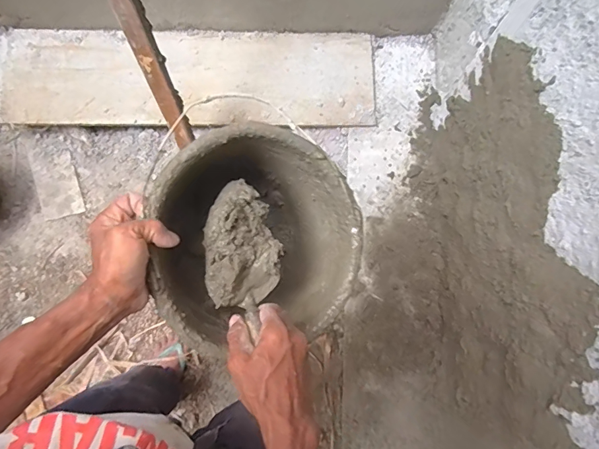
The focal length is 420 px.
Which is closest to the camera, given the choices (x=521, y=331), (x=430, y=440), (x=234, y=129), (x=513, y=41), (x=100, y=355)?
(x=234, y=129)

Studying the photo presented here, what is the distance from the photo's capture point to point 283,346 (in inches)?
17.08

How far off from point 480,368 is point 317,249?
650 mm

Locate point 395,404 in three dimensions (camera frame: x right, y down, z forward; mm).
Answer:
(293, 546, 1269)

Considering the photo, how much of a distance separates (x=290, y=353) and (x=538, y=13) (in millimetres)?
854

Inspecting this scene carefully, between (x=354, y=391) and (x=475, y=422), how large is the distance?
1.176ft

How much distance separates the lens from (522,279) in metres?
0.836

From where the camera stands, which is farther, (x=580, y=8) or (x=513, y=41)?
(x=513, y=41)

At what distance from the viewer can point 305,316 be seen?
0.576 meters

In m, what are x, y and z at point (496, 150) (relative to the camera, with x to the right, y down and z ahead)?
(0.456, -0.170, 0.964)

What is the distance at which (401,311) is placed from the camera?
4.333 feet

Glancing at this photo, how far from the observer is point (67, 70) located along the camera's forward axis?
1463mm

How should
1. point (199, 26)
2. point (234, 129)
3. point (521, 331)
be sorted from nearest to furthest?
point (234, 129) < point (521, 331) < point (199, 26)

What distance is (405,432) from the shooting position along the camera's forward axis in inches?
49.26

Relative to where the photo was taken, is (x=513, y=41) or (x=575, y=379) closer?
(x=575, y=379)

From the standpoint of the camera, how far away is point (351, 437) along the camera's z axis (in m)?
1.273

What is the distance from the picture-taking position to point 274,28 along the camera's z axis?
148.9 cm

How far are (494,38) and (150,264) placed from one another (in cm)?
100.7

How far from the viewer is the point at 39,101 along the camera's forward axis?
1412mm

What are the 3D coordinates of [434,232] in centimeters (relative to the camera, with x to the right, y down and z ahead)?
(43.3, 2.6, 133.7)

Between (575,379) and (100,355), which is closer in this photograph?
(575,379)

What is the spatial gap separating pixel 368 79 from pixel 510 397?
109.9cm

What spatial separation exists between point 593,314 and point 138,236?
2.262ft
